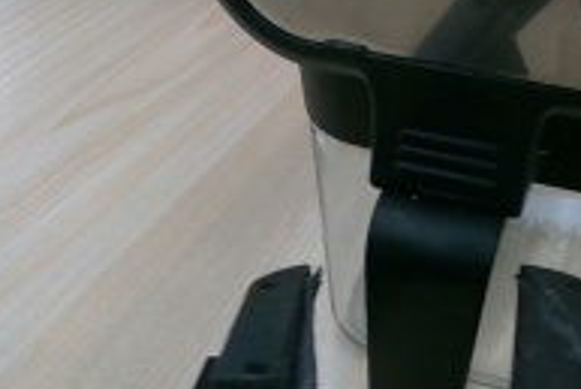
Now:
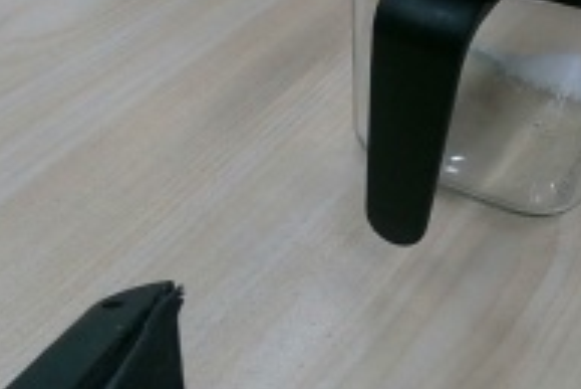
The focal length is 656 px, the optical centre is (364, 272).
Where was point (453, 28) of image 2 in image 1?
[472, 255]
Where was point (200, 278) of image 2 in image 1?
out of view
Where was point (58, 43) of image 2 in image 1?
out of view
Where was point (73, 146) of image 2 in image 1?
out of view
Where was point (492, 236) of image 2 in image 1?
out of view
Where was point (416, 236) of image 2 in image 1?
out of view
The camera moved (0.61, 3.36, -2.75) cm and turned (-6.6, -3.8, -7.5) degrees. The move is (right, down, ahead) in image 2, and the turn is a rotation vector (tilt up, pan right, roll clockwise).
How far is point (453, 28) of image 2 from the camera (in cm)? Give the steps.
Match in image 1: (472, 255)
Lens distortion: small
Corrected for the turn = (472, 255) rotated by (6.6, 3.8, 7.5) degrees = (525, 196)
Shift in y = 196 - 28 = 168 px
Pixels from centre = 196 - 272 = -76 px
Depth = (focal length * move down - pixels from centre * move ahead) / shift = (656 * 3.36 - (-76) * (-2.75)) / 168 = (2204.16 - 209) / 168 = 1995.16 / 168 = 11.9 cm
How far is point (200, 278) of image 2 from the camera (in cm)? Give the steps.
Match in image 1: out of view, so can't triangulate
Estimated depth ~ 17.5 cm
